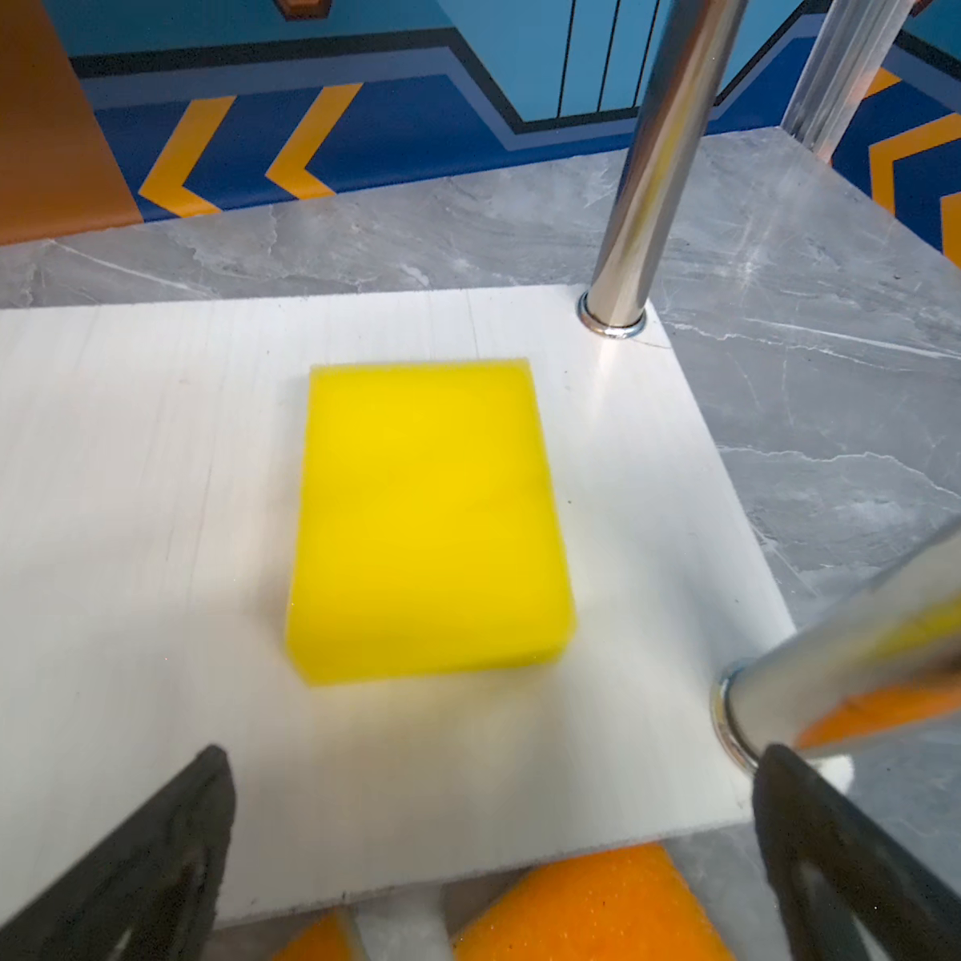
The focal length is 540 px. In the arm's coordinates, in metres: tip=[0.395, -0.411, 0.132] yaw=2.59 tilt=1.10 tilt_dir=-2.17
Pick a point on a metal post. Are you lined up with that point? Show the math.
Metal post: pixel (614, 308)
Going straight down, the gripper lands at: (472, 816)
Gap right in the image ≈ 0.055 m
Gap up in the image ≈ 0.168 m
Image right, in the arm's axes = (cos(yaw), sin(yaw)) = (cos(2.59), sin(2.59)) = (-0.852, 0.524)
Image up, in the arm's axes = (-sin(yaw), cos(yaw)) = (-0.524, -0.852)
Move = gap right × image right + gap up × image up = 0.055 × (-0.852, 0.524) + 0.168 × (-0.524, -0.852) = (-0.135, -0.114) m
New position = tip + move = (0.395, -0.411) + (-0.135, -0.114) = (0.260, -0.525) m
Length of the move = √((-0.135)² + (-0.114)²) = 0.177 m
Lined up (within 0.02 m)? 0.177 ≥ 0.02, so no
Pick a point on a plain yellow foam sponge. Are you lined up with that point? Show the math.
Plain yellow foam sponge: pixel (432, 575)
Going straight down, the gripper lands at: (472, 816)
Gap right in the image ≈ -0.013 m
Gap up in the image ≈ 0.046 m
Image right, in the arm's axes = (cos(yaw), sin(yaw)) = (cos(2.59), sin(2.59)) = (-0.852, 0.524)
Image up, in the arm's axes = (-sin(yaw), cos(yaw)) = (-0.524, -0.852)
Move = gap right × image right + gap up × image up = -0.013 × (-0.852, 0.524) + 0.046 × (-0.524, -0.852) = (-0.013, -0.046) m
New position = tip + move = (0.395, -0.411) + (-0.013, -0.046) = (0.382, -0.457) m
Length of the move = √((-0.013)² + (-0.046)²) = 0.048 m
Lined up (within 0.02 m)? 0.048 ≥ 0.02, so no
